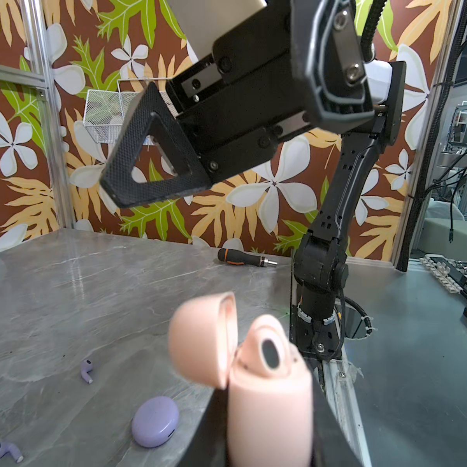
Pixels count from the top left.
<question>check: width of the shut lavender case < 6 cm? Answer yes or no.</question>
<answer>Yes.</answer>
<question>Compute the depth of the shut lavender case in camera coordinates.</question>
<answer>28.9 cm.</answer>
